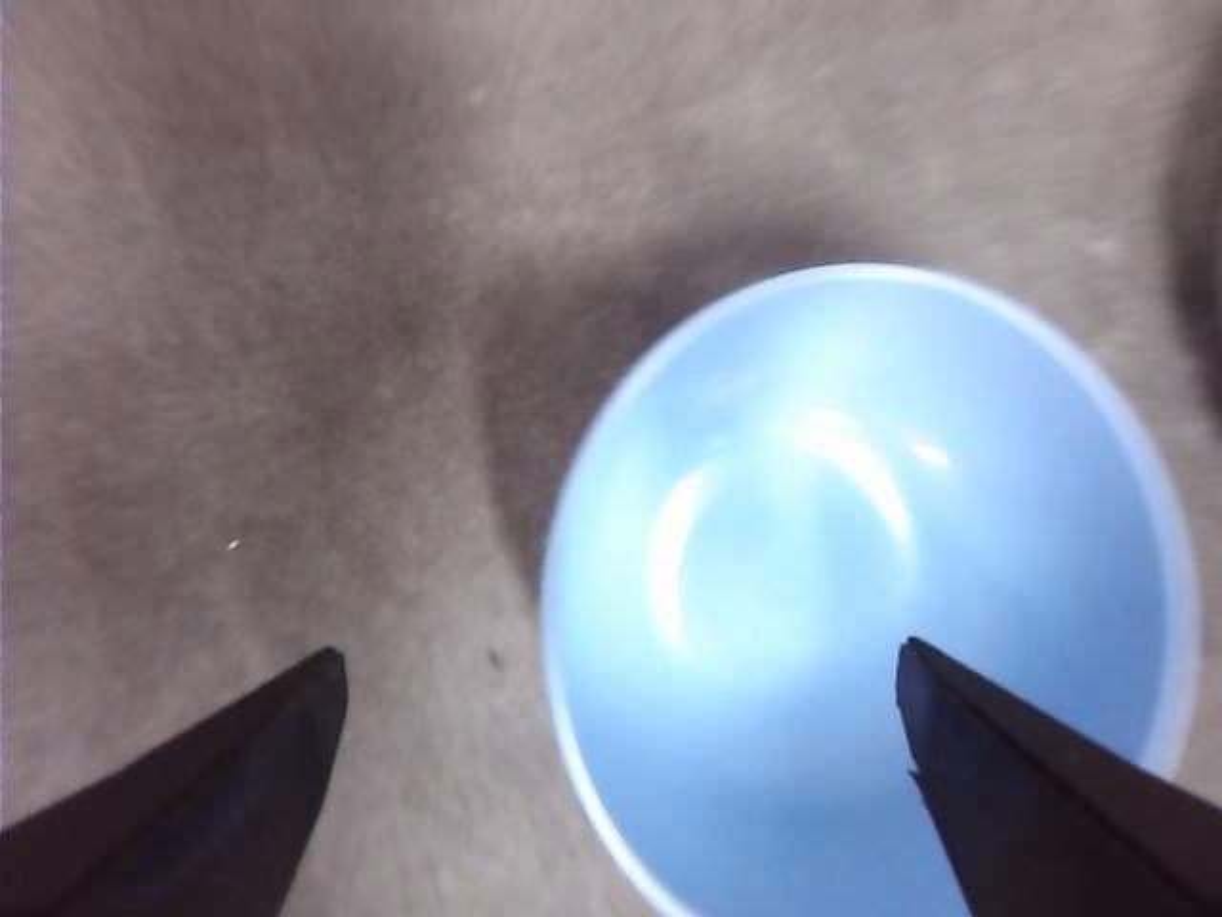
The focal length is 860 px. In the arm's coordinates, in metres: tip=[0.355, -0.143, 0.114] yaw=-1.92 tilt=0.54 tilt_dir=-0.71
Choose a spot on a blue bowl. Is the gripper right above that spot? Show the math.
Blue bowl: at (863, 457)
Spot straight below the gripper: (582, 645)
Gap right in the image ≈ 0.075 m
Gap up in the image ≈ 0.042 m
Image right, in the arm's axes = (cos(yaw), sin(yaw)) = (cos(-1.92), sin(-1.92)) = (-0.342, -0.940)
Image up, in the arm's axes = (-sin(yaw), cos(yaw)) = (0.940, -0.342)
Move = gap right · image right + gap up · image up = 0.075 · (-0.342, -0.940) + 0.042 · (0.940, -0.342) = (0.014, -0.085) m
Target = tip + move = (0.355, -0.143) + (0.014, -0.085) = (0.369, -0.228) m
Length of the move = √(0.014² + (-0.085)²) = 0.086 m
Lined up (within 0.02 m)? 0.086 ≥ 0.02, so no
